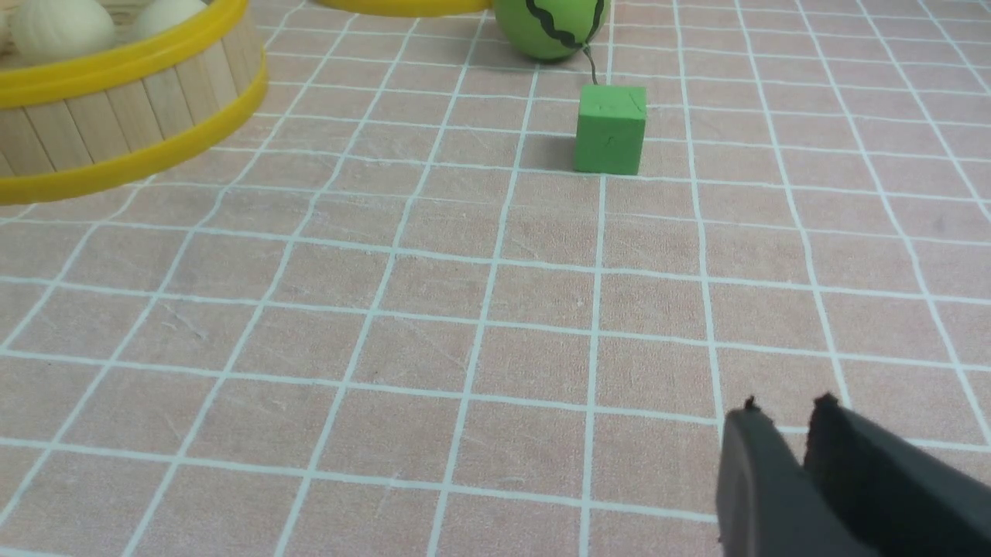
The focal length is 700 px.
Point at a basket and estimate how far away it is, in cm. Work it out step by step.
Position in the image: (116, 115)
Edges: (115, 48), (142, 178)
Apparent span = √((142 − 115)² + (178 − 48)²) = 133 px
Real span ≈ 6.8 cm
Depth = focal length × real span ÷ apparent span = 700 × 6.8 ÷ 133 = 35.8 cm
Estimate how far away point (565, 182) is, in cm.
37.7
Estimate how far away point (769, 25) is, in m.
0.517
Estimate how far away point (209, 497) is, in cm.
24.3
